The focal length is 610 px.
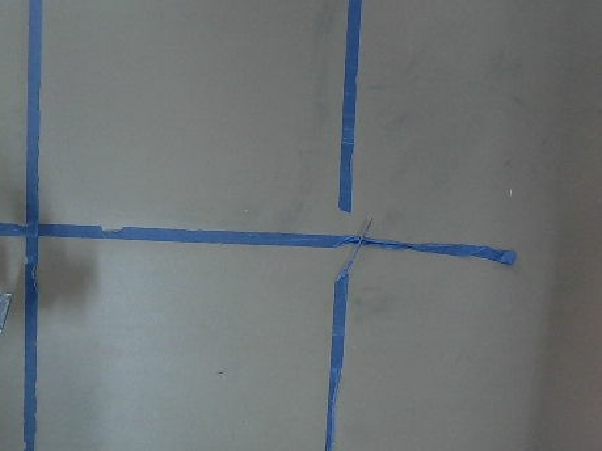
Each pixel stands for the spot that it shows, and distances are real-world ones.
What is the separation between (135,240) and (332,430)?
0.22 m

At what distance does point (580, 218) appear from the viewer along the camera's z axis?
0.48 meters

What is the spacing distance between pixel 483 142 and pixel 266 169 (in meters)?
0.17

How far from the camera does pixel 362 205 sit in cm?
47.6

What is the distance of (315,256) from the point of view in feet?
1.56

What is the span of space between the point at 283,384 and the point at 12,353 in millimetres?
218

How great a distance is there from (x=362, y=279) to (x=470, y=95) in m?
0.16

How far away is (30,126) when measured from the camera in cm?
46.5

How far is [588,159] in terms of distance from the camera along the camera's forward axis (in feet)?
1.57

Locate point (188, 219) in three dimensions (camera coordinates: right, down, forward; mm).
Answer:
(-88, -5, 473)

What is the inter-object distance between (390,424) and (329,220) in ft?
0.56

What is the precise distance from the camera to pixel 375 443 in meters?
0.48

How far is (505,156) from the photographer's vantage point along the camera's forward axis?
47.7cm

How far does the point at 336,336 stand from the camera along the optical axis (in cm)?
48.0

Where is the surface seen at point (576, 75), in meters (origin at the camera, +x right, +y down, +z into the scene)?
(0.209, -0.114, 0.475)

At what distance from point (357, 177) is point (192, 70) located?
0.493ft

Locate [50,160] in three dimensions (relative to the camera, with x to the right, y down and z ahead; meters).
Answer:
(-0.193, -0.050, 0.467)

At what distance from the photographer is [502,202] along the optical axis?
47.8 cm
